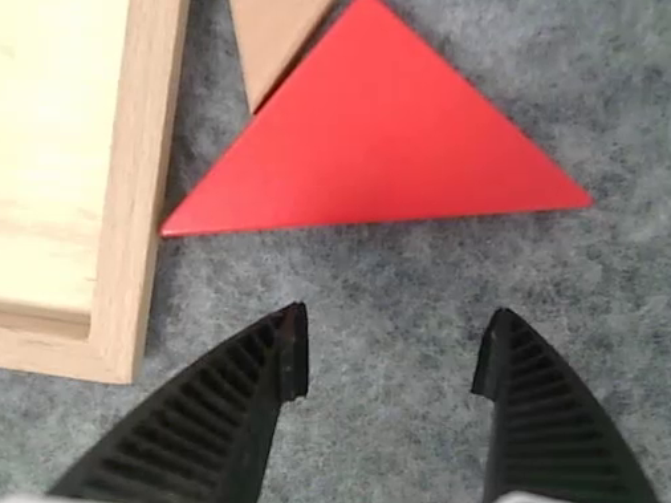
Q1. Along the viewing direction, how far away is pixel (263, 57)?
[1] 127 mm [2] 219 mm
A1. 1

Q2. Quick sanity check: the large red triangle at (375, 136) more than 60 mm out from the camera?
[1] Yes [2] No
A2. 1

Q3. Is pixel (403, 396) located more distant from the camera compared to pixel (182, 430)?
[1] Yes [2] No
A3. 1

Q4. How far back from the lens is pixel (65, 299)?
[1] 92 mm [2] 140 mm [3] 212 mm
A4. 2

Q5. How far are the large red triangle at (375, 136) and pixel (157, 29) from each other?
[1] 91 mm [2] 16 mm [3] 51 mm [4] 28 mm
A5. 3

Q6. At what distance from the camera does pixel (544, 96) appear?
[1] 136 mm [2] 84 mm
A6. 1

